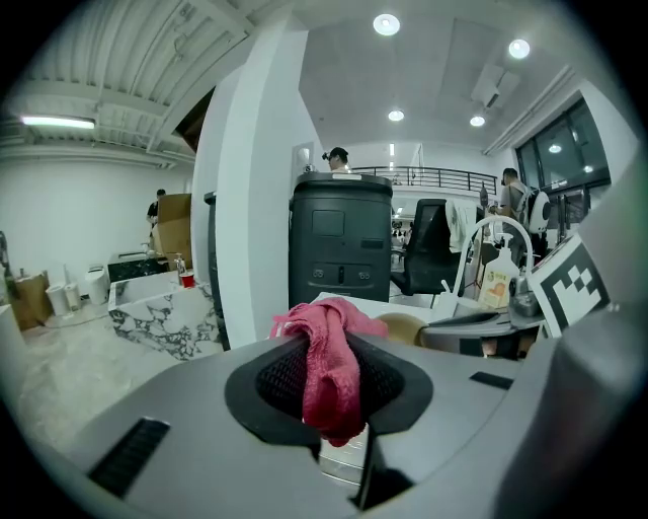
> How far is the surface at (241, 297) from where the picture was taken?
The surface at (241, 297) lies at roughly 552mm from the camera.
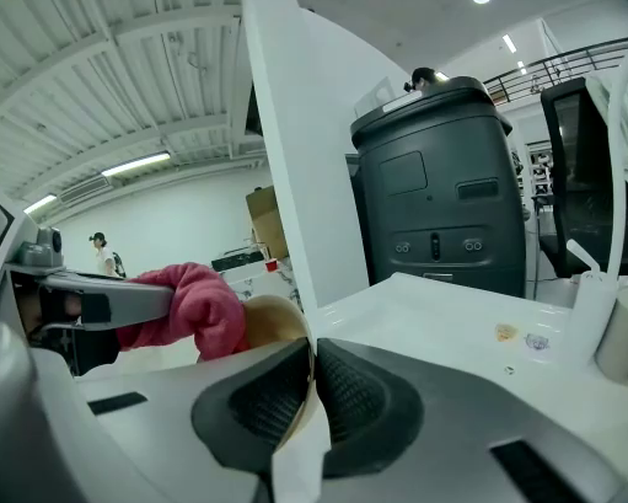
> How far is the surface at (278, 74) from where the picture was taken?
The surface at (278, 74) lies at roughly 532mm from the camera.
